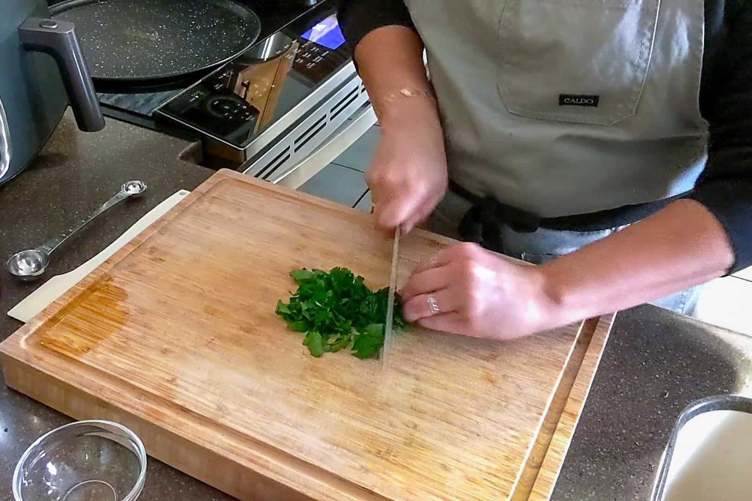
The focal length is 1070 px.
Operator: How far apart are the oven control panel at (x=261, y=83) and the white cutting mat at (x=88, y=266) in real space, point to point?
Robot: 46 centimetres
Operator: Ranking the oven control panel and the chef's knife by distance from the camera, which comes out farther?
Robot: The oven control panel
